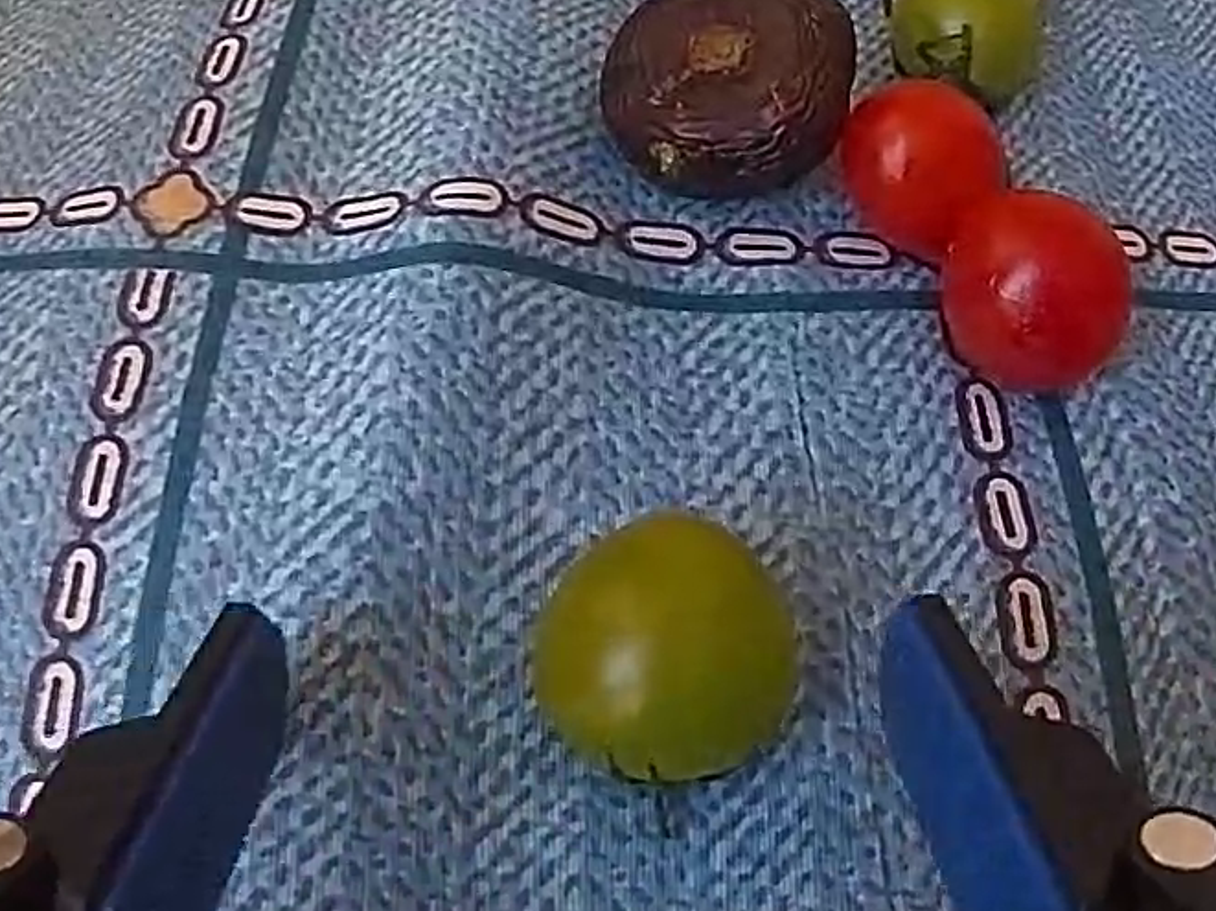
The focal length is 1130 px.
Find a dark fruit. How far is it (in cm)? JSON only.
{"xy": [722, 87], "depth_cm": 16.8}
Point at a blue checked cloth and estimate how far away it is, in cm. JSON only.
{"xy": [67, 196], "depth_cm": 17.5}
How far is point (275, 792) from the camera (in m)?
0.121
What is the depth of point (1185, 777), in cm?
12.8
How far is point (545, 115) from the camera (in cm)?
18.7
